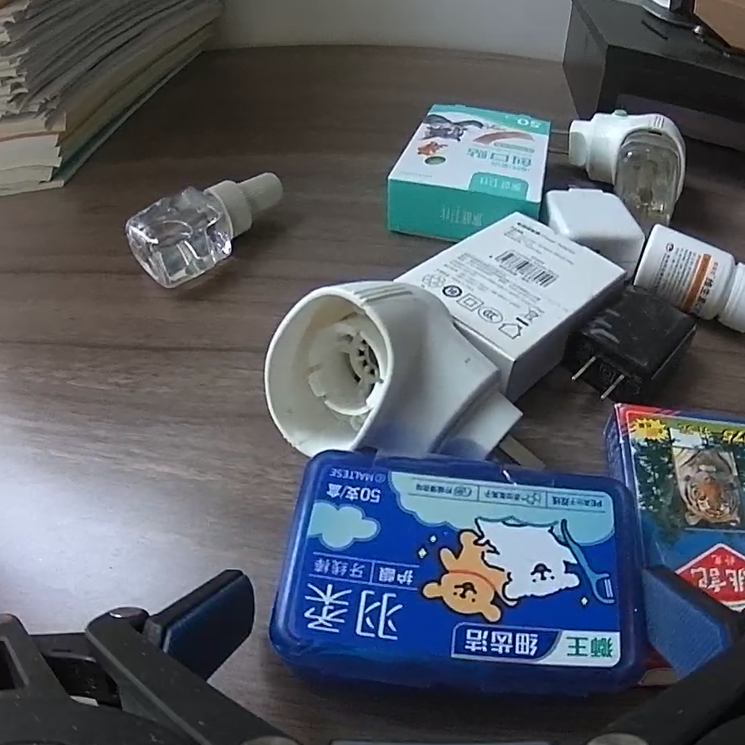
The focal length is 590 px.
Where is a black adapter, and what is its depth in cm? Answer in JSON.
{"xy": [629, 350], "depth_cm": 20.4}
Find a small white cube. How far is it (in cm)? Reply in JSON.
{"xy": [591, 221], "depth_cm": 24.3}
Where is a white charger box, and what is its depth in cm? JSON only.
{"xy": [520, 297], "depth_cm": 21.0}
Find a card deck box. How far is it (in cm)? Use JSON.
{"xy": [708, 508], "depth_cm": 17.0}
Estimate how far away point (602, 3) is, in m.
0.378
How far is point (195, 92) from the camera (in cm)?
39.1
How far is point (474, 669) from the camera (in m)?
0.117
